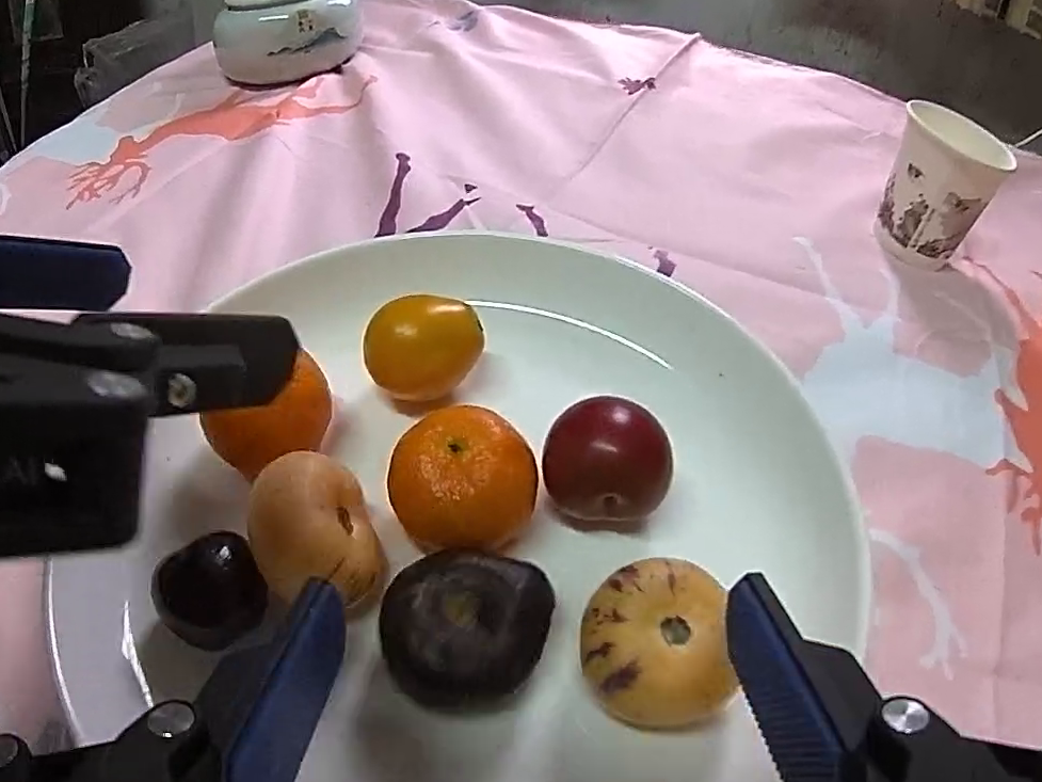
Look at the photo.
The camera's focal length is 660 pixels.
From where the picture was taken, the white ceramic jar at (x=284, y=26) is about 43 centimeters away.
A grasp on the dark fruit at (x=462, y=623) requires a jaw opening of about 5 centimeters.
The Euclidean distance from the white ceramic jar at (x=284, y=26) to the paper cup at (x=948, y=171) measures 49 centimeters.
